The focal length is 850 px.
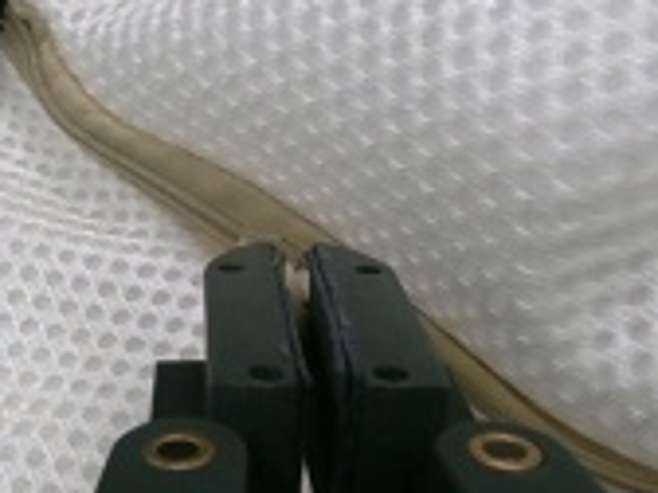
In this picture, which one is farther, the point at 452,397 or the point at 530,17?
the point at 530,17

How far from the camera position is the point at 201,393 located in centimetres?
8.7

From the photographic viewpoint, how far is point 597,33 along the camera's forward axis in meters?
0.123

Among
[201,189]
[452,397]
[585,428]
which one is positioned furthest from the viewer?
[201,189]

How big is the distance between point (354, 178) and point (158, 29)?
0.141 feet

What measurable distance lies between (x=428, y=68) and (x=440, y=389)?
6.5 centimetres

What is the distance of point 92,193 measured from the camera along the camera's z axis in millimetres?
159

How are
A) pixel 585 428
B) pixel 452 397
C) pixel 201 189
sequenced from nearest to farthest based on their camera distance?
pixel 452 397 → pixel 585 428 → pixel 201 189

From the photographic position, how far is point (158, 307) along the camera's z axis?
0.138 meters

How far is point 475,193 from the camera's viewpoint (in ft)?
0.429

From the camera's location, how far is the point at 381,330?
8.6 centimetres

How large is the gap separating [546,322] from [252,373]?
61 mm

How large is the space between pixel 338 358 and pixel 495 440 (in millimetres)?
17

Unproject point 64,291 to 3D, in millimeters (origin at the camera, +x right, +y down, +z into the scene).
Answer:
(-46, 8, 143)

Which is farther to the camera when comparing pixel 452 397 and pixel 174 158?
pixel 174 158

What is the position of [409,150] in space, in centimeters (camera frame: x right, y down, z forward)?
(1.2, -1.4, 13.3)

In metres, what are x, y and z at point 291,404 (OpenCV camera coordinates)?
(-0.004, 0.015, 0.077)

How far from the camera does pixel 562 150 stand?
0.409ft

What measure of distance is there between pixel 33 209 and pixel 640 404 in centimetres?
10.8

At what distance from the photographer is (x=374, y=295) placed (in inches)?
3.72

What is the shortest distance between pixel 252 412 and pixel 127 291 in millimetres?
70

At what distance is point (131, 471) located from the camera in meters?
0.066

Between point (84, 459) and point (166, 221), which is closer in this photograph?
point (84, 459)
